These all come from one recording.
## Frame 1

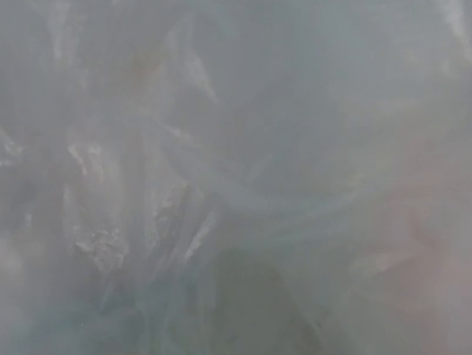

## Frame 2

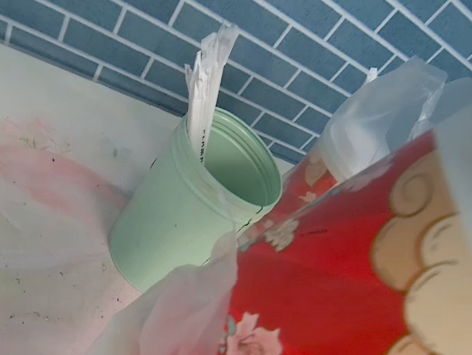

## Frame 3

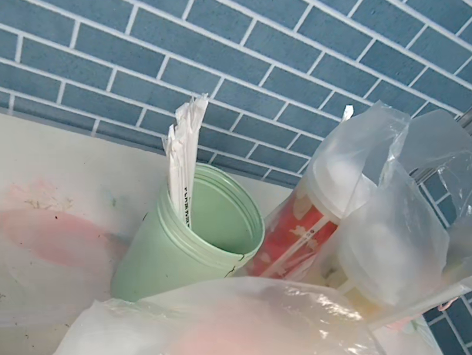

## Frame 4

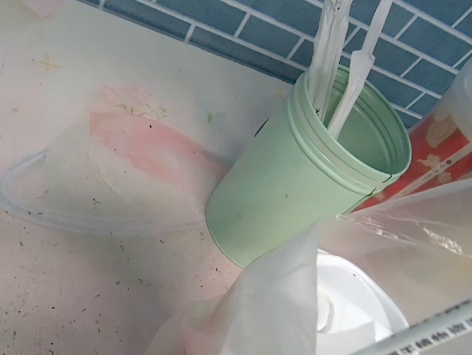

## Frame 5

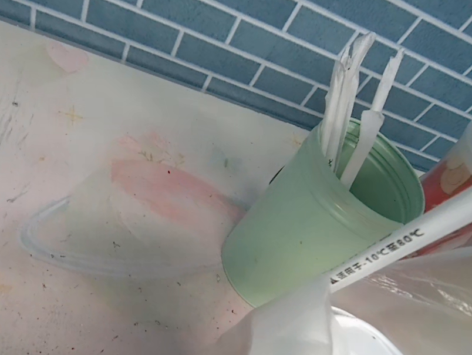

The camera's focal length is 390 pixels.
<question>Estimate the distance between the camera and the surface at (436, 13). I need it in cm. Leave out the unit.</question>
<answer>61.3</answer>
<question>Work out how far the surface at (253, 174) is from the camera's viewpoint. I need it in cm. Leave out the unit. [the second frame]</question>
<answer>38.0</answer>
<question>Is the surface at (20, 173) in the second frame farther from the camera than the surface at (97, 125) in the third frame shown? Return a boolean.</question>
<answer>false</answer>
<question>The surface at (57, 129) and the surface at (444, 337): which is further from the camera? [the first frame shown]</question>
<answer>surface at (444, 337)</answer>
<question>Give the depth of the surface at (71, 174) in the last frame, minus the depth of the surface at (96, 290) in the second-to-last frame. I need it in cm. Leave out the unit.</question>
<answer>8.0</answer>
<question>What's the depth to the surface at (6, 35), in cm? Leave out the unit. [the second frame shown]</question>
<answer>50.7</answer>
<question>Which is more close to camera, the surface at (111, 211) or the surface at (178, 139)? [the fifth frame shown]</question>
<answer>surface at (111, 211)</answer>
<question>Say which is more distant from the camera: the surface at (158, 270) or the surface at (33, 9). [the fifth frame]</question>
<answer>surface at (33, 9)</answer>
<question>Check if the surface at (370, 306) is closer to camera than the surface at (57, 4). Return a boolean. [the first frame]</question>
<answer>false</answer>
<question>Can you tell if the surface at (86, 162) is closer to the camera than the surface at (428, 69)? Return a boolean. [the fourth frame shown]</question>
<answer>true</answer>
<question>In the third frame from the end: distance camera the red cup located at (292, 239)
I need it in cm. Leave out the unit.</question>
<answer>48.8</answer>
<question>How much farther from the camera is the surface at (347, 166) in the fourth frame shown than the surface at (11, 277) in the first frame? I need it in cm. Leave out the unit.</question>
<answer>22.9</answer>
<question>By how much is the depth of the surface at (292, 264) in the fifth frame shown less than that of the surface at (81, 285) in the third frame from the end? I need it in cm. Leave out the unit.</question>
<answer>6.6</answer>
